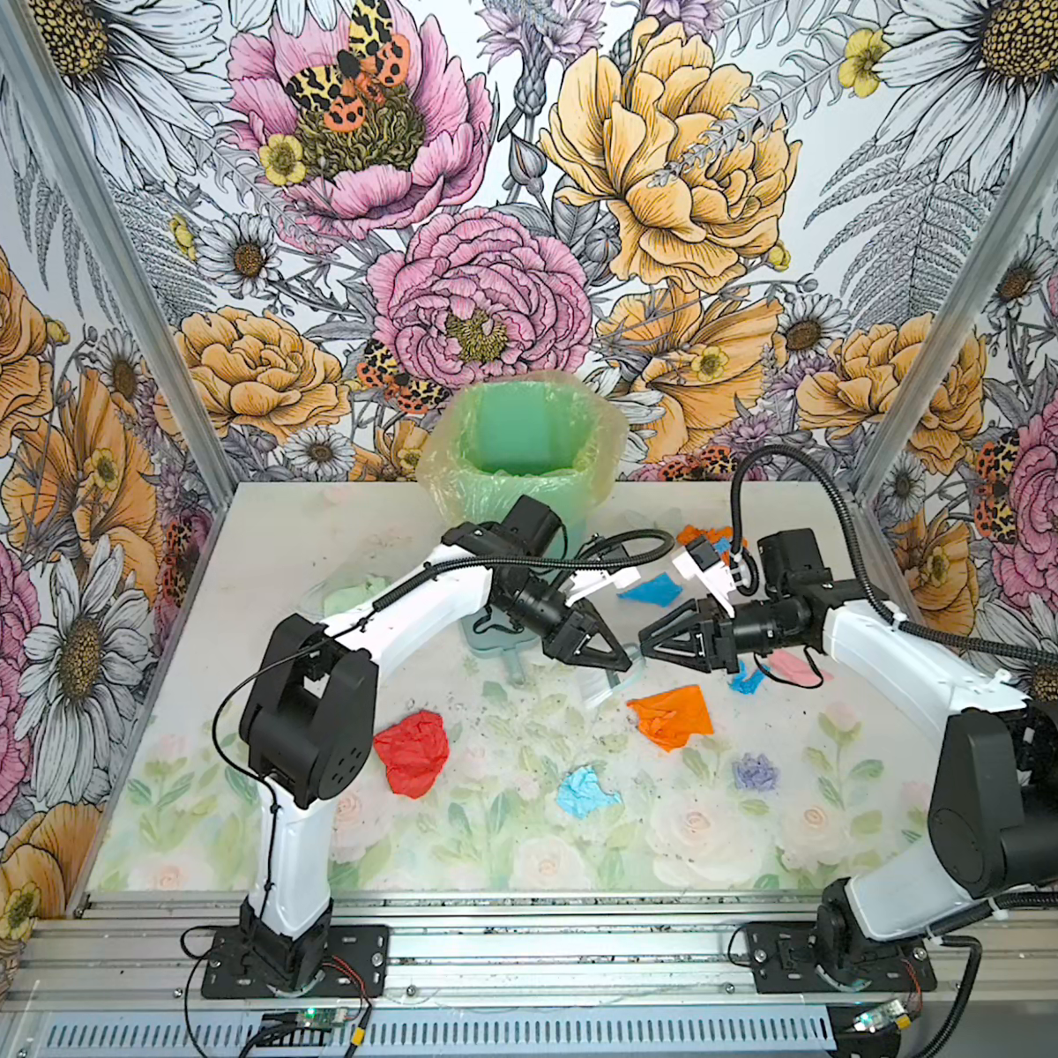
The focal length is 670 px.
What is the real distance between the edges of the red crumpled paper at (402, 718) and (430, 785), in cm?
9.5
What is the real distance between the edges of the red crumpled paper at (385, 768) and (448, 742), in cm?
8.7
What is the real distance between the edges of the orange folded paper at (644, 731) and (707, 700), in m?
0.109
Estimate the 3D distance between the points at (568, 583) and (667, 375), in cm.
48.9
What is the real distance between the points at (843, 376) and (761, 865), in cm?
76.5
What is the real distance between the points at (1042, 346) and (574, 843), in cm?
87.7
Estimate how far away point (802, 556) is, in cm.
73.8
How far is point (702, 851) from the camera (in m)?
0.837
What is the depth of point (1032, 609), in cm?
88.5
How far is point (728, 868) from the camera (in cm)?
83.0
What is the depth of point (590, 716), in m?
0.949
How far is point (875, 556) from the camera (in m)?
1.175
